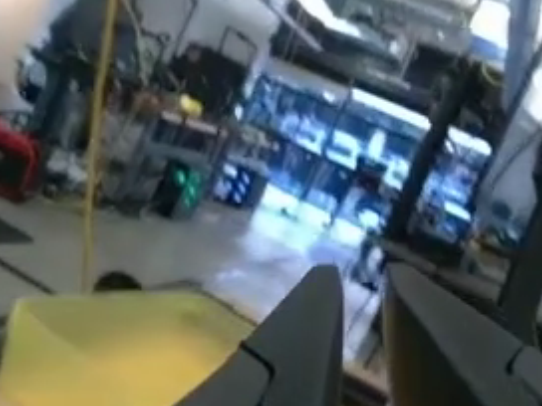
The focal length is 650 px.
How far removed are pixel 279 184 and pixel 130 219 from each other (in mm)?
1260

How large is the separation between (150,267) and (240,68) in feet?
7.027

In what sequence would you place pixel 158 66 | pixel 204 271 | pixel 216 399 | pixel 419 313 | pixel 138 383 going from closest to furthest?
pixel 216 399 < pixel 419 313 < pixel 138 383 < pixel 204 271 < pixel 158 66

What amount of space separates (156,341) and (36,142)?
12.389 ft

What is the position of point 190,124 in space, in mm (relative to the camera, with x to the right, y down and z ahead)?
(-606, -599, 4929)

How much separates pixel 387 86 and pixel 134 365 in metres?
4.763

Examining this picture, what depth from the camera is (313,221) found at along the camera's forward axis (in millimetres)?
5151

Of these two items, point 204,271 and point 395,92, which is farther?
point 395,92

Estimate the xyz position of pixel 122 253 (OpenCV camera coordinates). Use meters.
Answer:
(-0.847, 0.290, 3.766)

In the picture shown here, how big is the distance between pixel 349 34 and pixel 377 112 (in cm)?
70.0

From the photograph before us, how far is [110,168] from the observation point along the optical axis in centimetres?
470.2

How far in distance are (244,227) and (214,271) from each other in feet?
3.905

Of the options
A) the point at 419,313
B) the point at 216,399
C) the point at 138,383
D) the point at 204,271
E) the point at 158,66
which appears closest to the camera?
the point at 216,399

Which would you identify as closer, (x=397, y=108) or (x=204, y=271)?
(x=204, y=271)

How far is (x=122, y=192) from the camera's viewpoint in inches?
187.17

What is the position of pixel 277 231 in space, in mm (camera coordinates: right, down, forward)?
(61, 227, 5132)

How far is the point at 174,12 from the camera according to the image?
16.897ft

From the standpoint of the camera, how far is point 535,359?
0.230 ft

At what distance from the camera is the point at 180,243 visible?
14.357 ft

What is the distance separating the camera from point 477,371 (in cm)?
6.8

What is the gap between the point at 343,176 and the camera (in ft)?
16.873

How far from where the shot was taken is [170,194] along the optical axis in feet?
16.192

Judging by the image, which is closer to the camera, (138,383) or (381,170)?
(138,383)
